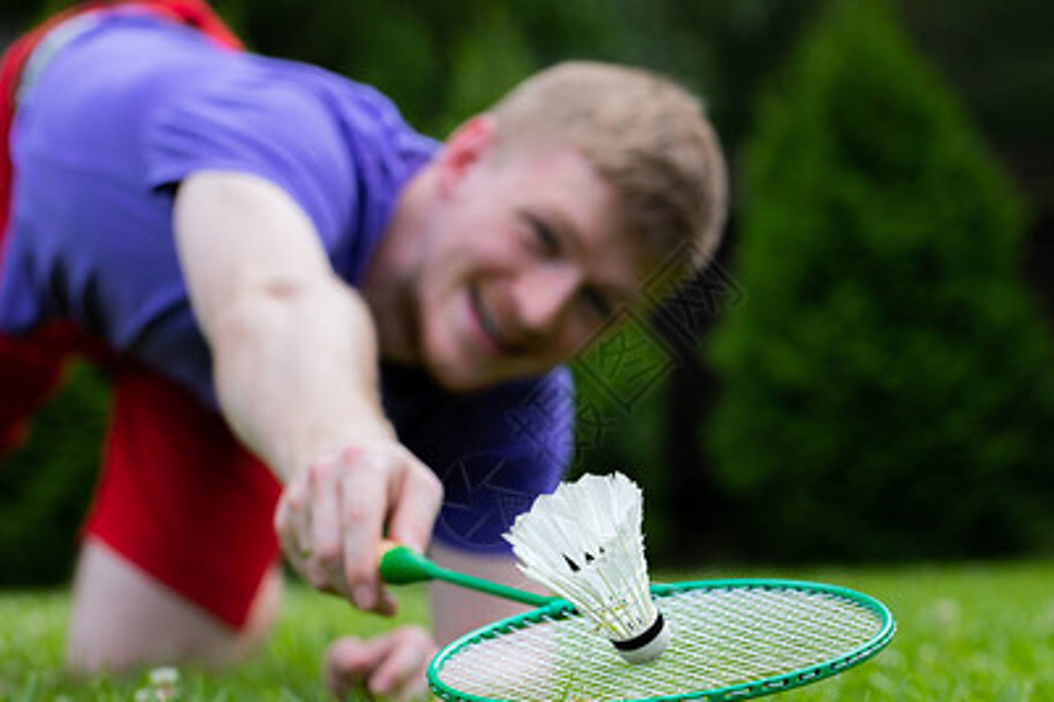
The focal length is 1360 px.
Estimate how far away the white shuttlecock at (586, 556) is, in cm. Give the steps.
Opposite edges: (590, 474), (626, 661)
True size ≈ 17.3 cm
Apparent size = √((626 - 590)² + (661 - 474)²) = 190 px
Depth = focal length · true size / apparent size = 1360 · 17.3 / 190 = 123.8 cm
